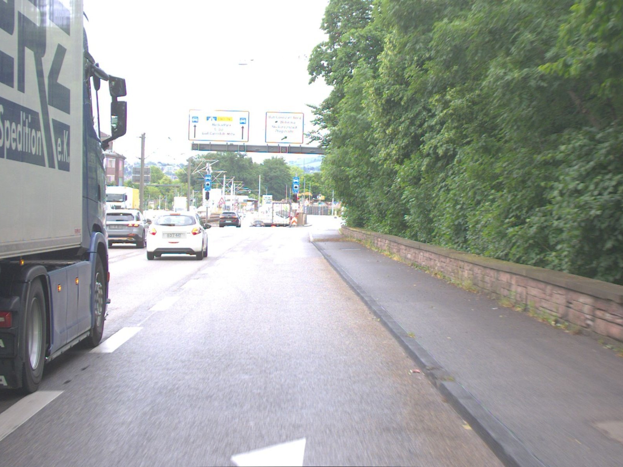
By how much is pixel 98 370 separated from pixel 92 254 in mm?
1629

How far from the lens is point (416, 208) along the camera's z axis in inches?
1949

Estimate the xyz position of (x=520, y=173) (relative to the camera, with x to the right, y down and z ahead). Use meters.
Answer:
(3.95, -1.13, 25.27)

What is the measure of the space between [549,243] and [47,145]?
12863mm

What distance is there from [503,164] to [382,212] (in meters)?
33.6

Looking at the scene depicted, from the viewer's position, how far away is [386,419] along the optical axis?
9.88 meters

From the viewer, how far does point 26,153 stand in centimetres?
977

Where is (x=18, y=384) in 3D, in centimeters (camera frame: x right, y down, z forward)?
(-217, 111, 985)

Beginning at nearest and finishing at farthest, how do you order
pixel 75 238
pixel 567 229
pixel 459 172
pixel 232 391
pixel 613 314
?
pixel 232 391 < pixel 75 238 < pixel 613 314 < pixel 567 229 < pixel 459 172

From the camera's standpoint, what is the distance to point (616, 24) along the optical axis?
16.1 metres

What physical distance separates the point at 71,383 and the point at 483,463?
4657 millimetres

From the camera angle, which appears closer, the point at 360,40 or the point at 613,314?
the point at 613,314

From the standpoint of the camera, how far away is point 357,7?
61.3m

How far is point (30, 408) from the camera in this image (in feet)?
33.1

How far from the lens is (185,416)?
986cm

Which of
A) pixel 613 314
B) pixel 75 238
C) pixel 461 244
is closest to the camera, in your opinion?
pixel 75 238

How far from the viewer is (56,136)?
10989 millimetres

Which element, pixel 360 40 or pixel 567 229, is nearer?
pixel 567 229

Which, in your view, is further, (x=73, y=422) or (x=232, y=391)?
(x=232, y=391)

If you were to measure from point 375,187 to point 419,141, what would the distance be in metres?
26.5

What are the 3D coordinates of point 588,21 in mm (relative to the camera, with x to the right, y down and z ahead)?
(3573, -2718, 17228)

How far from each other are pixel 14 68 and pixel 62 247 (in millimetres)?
2383

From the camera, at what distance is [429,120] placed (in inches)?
1343
